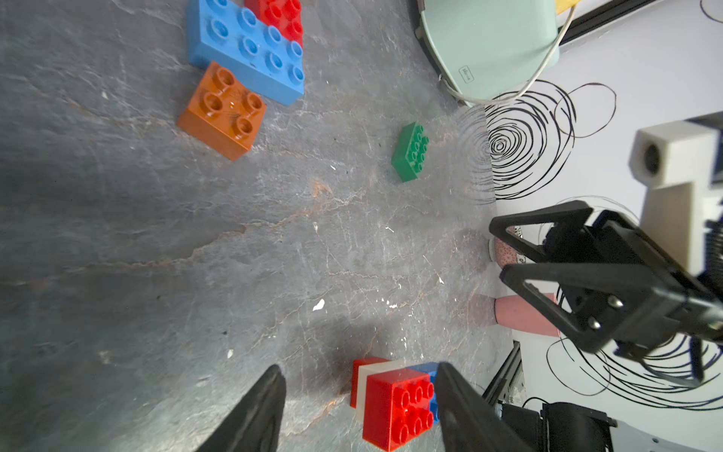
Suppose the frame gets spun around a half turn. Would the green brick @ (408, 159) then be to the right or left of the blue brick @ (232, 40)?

Left

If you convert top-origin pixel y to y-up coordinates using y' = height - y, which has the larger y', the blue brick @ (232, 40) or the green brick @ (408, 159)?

The blue brick

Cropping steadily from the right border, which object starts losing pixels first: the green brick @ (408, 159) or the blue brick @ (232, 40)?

The green brick

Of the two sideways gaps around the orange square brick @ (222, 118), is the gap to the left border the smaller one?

Yes

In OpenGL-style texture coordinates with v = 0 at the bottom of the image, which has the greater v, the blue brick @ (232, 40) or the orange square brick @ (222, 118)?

The blue brick

